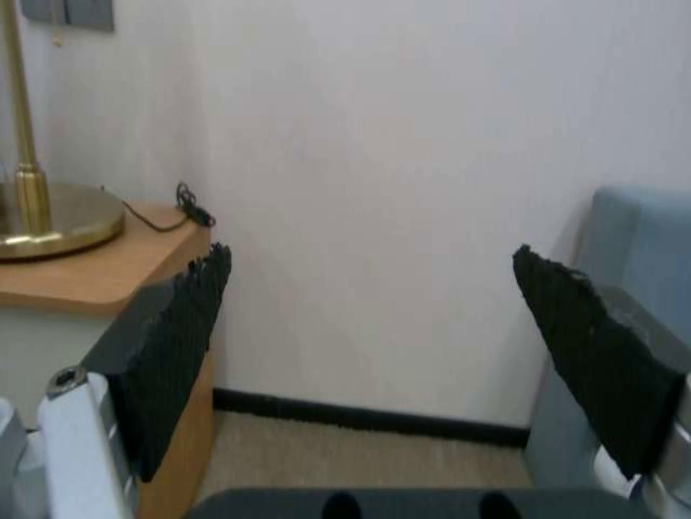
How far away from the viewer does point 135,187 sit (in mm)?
761

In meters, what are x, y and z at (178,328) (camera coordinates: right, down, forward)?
(-0.044, 0.013, 0.090)

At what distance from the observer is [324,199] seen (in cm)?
77.5

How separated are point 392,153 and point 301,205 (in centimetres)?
21.7

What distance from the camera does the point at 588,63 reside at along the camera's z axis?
0.696 m

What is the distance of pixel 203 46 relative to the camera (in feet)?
2.280

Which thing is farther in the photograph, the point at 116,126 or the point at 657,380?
the point at 116,126

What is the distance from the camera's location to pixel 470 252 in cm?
80.2

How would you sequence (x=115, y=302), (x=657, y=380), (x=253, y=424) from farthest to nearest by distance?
(x=253, y=424) → (x=115, y=302) → (x=657, y=380)

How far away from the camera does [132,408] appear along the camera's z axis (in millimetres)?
73

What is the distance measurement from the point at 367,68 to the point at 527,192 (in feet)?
1.312

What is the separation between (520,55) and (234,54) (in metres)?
0.575

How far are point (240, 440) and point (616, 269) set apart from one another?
33.65 inches

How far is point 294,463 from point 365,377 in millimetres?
229

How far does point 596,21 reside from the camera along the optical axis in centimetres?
67.9

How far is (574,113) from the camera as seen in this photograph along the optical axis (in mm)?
720

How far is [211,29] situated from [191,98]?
0.367 ft

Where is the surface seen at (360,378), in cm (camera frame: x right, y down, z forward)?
(3.3, 22.6, 89.7)

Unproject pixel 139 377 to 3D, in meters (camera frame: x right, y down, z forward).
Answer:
(-0.045, 0.019, 0.074)

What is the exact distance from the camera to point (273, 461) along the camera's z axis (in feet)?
2.692

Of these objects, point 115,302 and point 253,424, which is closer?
point 115,302

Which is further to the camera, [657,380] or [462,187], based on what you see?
[462,187]

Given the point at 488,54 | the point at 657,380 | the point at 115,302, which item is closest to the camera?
the point at 657,380
